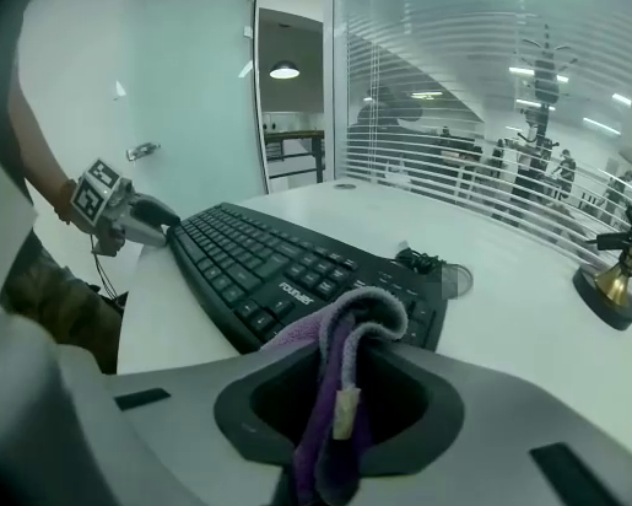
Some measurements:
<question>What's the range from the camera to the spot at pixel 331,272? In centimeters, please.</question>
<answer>about 17.5 cm</answer>
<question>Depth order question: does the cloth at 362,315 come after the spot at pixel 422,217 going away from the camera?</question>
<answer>no</answer>
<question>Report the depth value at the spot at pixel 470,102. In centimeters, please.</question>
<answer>about 24.0 cm</answer>
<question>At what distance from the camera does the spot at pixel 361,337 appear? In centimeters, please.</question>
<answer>about 9.3 cm</answer>
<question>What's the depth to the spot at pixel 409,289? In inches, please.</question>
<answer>about 5.8 in</answer>
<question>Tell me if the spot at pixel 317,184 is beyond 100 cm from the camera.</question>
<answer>no</answer>
